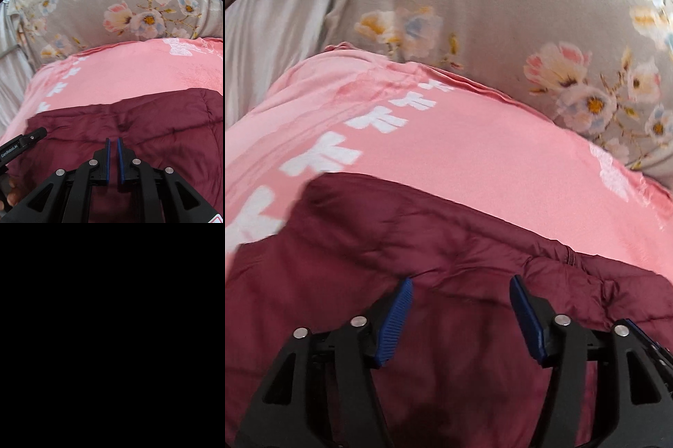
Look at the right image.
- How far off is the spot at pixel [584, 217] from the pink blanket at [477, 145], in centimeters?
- 22.6 centimeters.
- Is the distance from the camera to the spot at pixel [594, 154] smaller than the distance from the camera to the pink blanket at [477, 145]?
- No.
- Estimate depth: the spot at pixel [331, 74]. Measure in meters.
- 0.363 meters.
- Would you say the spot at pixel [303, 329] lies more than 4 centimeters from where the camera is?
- Yes.
